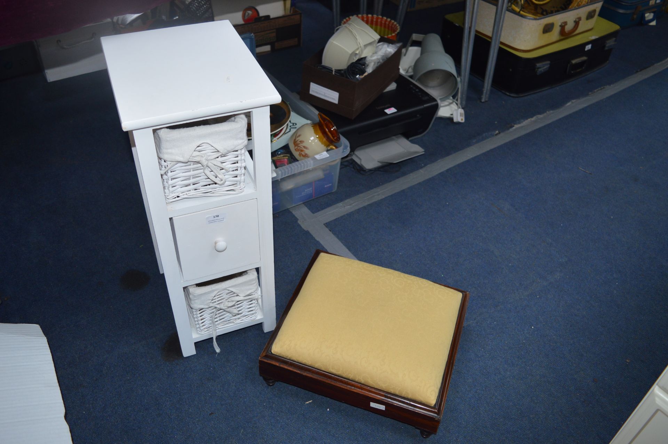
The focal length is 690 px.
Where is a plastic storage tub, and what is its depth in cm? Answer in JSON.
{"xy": [308, 169], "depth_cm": 202.7}
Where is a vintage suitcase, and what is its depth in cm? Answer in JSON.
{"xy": [535, 61], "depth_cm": 258.5}
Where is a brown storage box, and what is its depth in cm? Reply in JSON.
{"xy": [346, 88], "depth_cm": 209.8}
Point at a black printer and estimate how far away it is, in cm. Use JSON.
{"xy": [390, 115], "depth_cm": 221.1}
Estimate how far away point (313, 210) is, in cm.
212.9
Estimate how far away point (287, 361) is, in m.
1.613
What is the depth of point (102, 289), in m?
1.864
